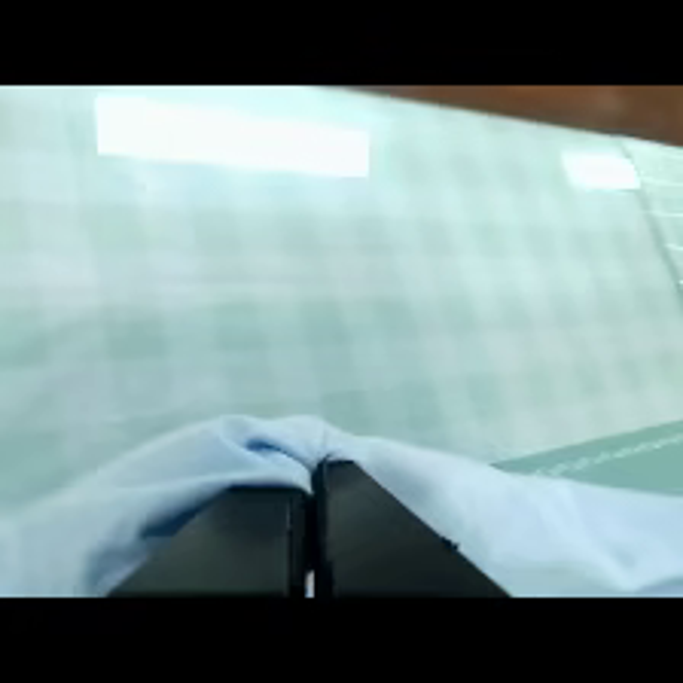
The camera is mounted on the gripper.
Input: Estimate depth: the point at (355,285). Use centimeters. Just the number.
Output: 62.8
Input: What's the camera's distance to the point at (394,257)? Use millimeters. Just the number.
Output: 669
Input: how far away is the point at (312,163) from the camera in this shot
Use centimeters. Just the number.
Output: 65.7
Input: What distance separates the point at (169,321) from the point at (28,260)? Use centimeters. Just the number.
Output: 10.0
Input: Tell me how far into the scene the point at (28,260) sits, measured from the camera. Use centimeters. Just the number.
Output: 47.7
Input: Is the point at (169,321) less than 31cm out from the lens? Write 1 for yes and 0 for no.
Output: 0
